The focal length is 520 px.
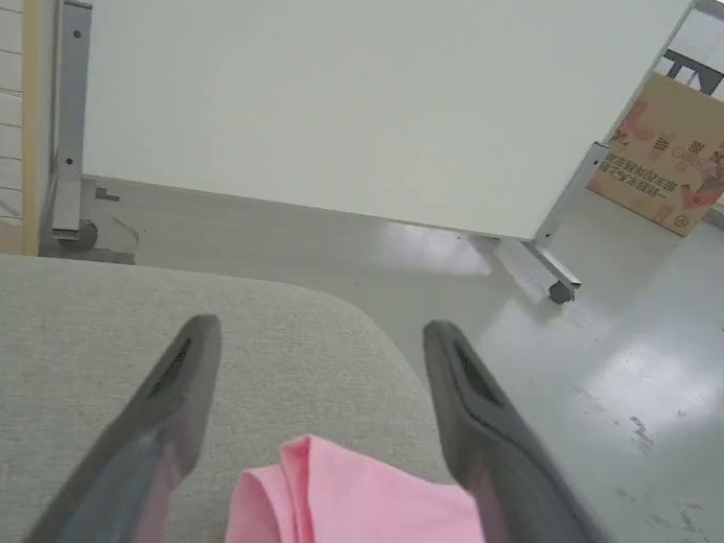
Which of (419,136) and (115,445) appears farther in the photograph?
(419,136)

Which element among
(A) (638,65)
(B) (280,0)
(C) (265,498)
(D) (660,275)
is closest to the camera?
(C) (265,498)

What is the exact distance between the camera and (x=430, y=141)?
3.700 ft

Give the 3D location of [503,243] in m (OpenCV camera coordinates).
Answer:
(0.412, -0.081, 1.582)

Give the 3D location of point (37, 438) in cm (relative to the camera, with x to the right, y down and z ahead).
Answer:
(-14.6, 7.5, 21.4)

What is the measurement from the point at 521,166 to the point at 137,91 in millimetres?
858

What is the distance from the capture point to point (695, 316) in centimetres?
168.5

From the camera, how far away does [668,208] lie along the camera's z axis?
7.415 ft

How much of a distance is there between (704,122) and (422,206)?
4.926ft

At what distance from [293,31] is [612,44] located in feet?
2.24

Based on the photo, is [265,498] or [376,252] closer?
[265,498]

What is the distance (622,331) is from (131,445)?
1.55 meters

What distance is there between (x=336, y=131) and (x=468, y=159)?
32.7 cm

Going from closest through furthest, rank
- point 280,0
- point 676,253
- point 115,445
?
1. point 115,445
2. point 280,0
3. point 676,253

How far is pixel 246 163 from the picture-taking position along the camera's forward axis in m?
1.01

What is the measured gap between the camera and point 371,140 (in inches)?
42.41

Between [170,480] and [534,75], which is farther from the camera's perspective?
[534,75]

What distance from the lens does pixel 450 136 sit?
113.8 centimetres

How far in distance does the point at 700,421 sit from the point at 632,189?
4.310 feet

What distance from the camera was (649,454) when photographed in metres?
1.08

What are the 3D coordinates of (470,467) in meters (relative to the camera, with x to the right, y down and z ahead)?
(0.017, 0.030, 0.081)

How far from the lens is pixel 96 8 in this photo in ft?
2.49

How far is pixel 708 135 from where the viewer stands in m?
2.11
